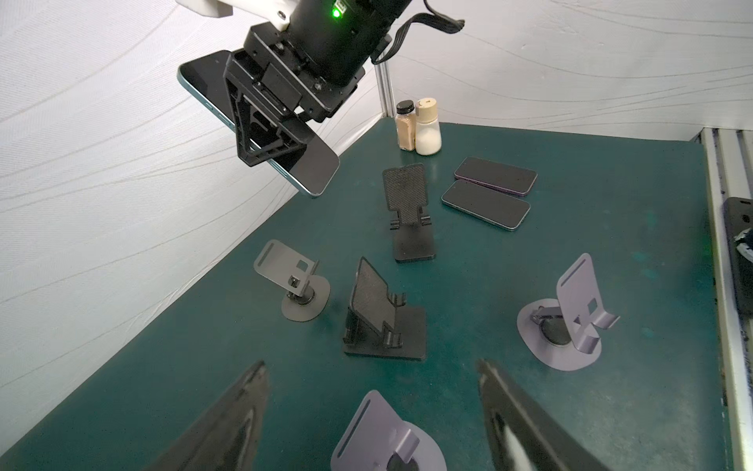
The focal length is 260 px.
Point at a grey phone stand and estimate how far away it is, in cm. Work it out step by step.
Position in the image: (281, 263)
Edge pixels: (270, 240), (317, 315)
Size in pixels = √((317 - 270)² + (315 - 240)²) = 89 px
Actual size ≈ 13.4 cm
Depth = focal length × actual size / size in pixels = 260 × 13.4 / 89 = 39.1 cm
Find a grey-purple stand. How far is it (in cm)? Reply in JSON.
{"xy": [382, 442], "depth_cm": 23.0}
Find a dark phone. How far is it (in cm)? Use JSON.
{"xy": [508, 179], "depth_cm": 52.1}
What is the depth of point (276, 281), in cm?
37.3
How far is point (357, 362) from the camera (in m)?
0.36
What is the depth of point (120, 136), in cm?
40.0
